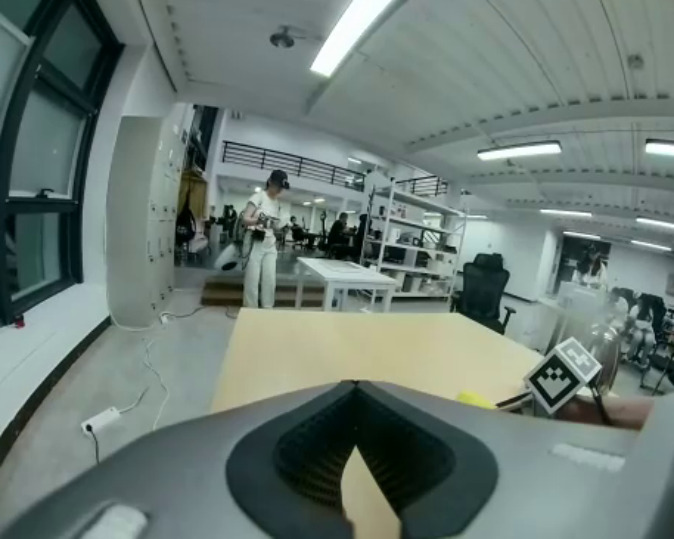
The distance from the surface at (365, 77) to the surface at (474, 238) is 5.04 m.
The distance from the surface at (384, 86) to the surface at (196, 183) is 2.95 m.
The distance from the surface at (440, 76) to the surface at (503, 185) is 3.31 m.
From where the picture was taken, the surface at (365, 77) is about 2.02 m away.
